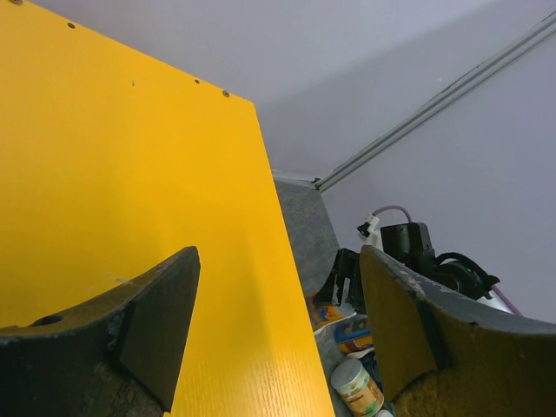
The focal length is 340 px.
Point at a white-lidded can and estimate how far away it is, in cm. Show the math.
Pixel: (352, 381)
Edge pixels: (343, 400), (371, 379)
Apparent span = √((371 - 343)² + (400 - 379)²) = 35 px
Actual span ≈ 7.0 cm
Distance from the camera = focal length × actual span / apparent span = 340 × 7.0 / 35 = 68.0 cm
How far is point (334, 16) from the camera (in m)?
0.528
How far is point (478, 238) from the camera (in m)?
0.781
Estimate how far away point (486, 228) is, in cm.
77.2
